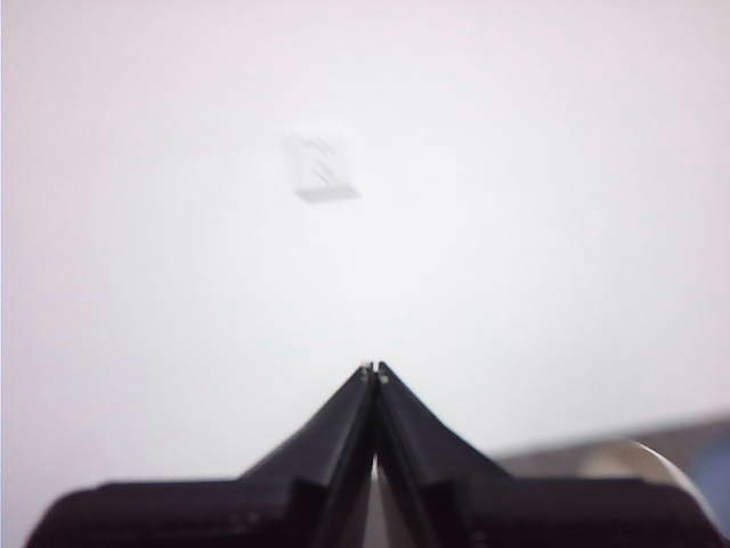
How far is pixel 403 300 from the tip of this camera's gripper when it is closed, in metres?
0.653

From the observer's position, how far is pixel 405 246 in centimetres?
77.4

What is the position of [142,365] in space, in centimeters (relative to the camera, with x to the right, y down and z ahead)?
(-32.4, 12.8, 72.9)

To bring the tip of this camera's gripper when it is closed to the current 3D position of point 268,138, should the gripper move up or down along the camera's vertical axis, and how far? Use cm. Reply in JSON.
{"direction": "up", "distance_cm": 21.5}

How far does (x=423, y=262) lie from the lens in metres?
0.781

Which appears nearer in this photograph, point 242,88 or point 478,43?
point 242,88

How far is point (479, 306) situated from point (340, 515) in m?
0.739

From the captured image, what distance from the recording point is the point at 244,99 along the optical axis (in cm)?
70.5

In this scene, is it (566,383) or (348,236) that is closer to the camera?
(348,236)

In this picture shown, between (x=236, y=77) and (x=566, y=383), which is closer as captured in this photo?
(x=236, y=77)

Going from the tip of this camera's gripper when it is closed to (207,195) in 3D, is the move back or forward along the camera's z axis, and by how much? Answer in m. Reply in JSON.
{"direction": "forward", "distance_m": 0.580}

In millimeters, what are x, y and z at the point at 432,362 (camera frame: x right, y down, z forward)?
(92, 136, 801)

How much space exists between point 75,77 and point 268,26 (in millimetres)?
255

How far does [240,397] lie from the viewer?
0.758 meters

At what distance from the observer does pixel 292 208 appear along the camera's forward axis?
2.421 ft

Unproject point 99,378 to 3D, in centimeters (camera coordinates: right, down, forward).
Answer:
(-37.9, 14.4, 72.2)

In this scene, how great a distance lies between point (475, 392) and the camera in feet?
2.675

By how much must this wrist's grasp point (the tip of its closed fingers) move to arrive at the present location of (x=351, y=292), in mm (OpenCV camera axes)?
(-32, 0, 637)

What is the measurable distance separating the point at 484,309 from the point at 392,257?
0.167 meters

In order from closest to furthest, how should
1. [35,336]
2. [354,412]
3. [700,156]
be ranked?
[354,412]
[35,336]
[700,156]

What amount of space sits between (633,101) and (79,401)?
91.9 cm

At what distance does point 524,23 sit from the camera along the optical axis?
0.759 m

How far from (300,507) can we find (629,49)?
0.903m

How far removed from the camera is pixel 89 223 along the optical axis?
69.1 centimetres

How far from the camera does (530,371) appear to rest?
82.3cm

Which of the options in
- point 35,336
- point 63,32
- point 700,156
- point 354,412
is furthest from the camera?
point 700,156

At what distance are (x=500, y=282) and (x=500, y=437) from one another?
248 mm
